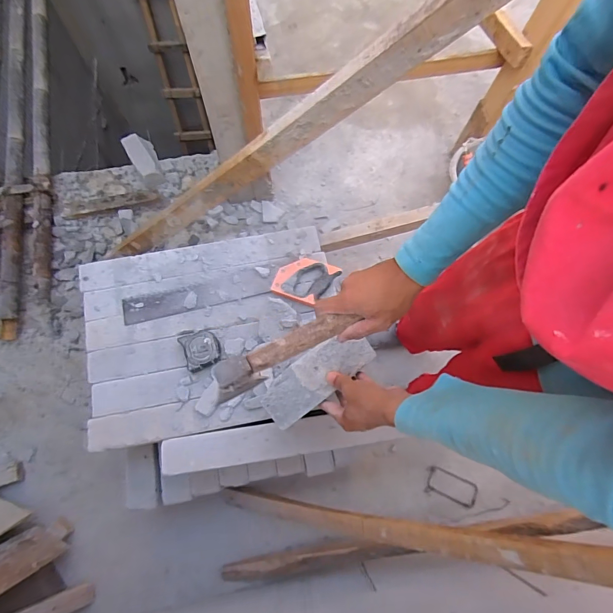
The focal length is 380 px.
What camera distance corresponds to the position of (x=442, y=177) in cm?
145.1

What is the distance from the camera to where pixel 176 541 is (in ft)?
3.408

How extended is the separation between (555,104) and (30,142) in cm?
164.4

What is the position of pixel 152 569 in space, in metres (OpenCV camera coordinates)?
(-0.406, 0.694, 0.993)

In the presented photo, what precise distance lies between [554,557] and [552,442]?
346 millimetres

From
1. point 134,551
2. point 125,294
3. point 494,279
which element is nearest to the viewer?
point 494,279

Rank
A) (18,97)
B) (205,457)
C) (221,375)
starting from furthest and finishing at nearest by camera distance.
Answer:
(18,97) → (205,457) → (221,375)

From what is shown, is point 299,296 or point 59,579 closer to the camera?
point 299,296

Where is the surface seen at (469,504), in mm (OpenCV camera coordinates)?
(488, 593, 1128)

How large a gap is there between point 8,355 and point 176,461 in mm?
779

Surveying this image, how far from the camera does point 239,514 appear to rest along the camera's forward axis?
1.115m

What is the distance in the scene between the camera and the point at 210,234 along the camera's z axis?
1.355 m

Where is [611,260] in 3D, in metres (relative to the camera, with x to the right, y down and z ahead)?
(0.168, -0.025, 0.208)

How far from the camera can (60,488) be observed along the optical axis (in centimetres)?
108.2

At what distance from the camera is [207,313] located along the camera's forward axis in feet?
2.884

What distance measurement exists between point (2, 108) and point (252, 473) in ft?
5.363

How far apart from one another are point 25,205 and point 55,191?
0.368ft

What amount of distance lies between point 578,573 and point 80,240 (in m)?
1.516

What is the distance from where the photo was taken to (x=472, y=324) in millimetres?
563

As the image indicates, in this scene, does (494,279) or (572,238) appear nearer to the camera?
(572,238)

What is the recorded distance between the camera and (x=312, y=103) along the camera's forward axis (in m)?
0.670

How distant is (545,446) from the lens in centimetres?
31.1

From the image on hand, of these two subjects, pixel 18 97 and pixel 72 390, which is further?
pixel 18 97
